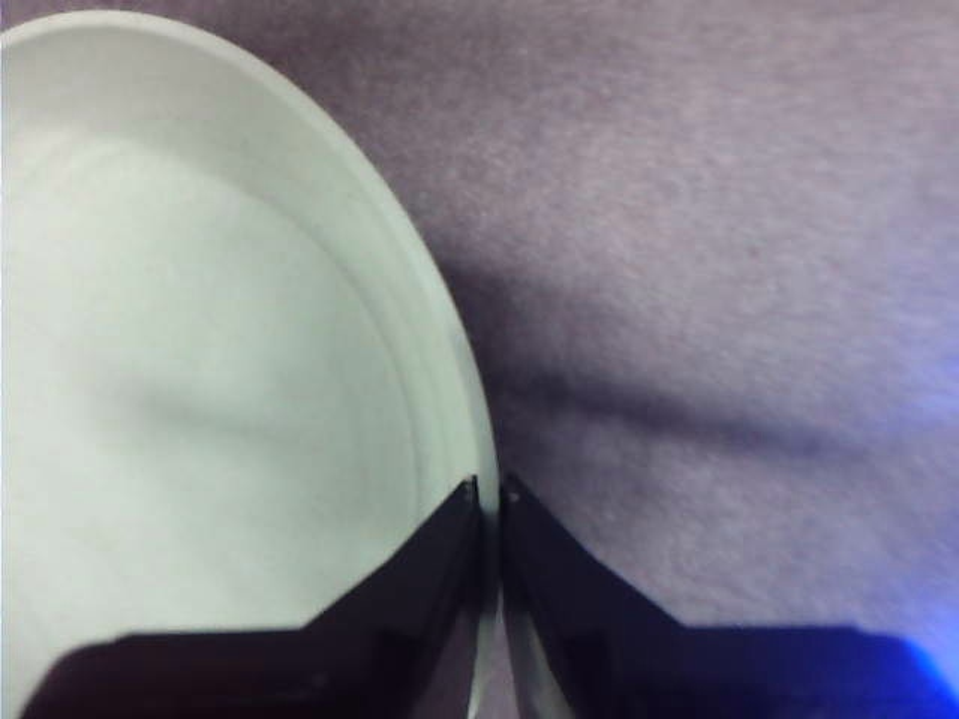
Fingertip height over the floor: 3.6cm.
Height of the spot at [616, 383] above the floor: 0.0cm.
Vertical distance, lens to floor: 16.3cm.
